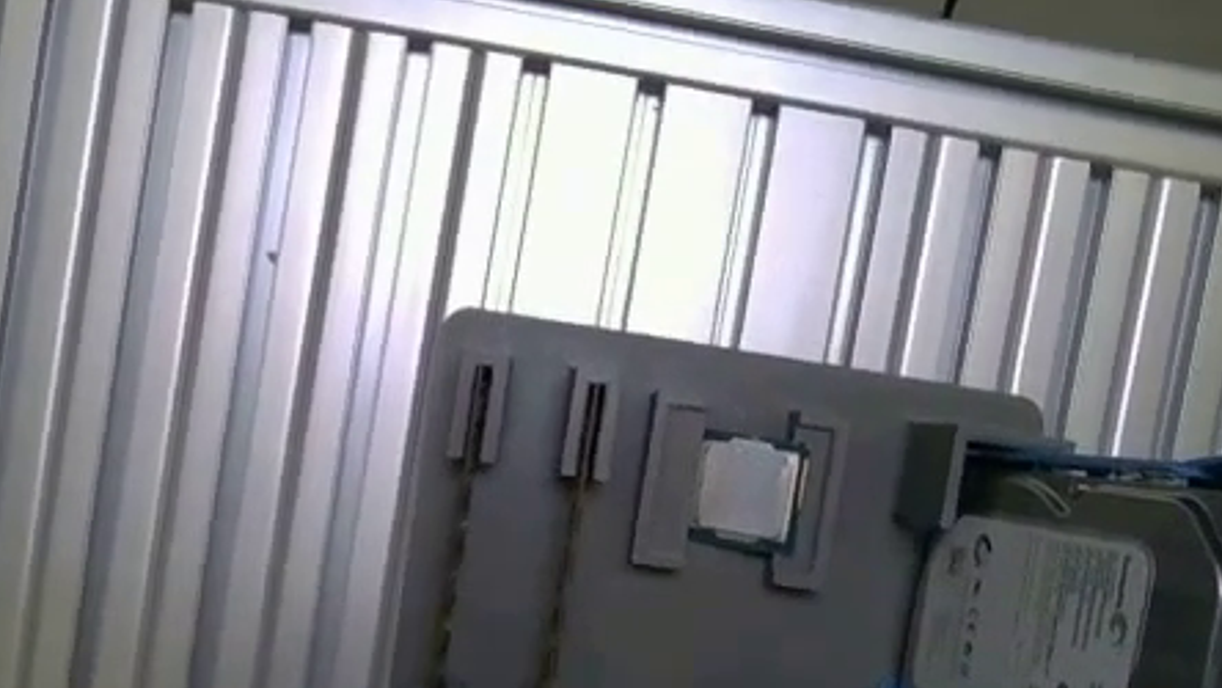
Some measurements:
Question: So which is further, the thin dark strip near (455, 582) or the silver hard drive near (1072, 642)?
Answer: Farther: the thin dark strip

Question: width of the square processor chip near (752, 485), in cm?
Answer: Somewhere near 3.1cm.

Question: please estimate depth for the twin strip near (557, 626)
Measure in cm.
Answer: 36.1cm from the camera.

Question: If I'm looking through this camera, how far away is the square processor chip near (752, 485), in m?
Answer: I'd say 0.355m.

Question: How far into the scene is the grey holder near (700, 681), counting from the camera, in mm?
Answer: 367mm, roughly.

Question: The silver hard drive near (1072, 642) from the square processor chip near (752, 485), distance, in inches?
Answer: I'd say 4.4in.

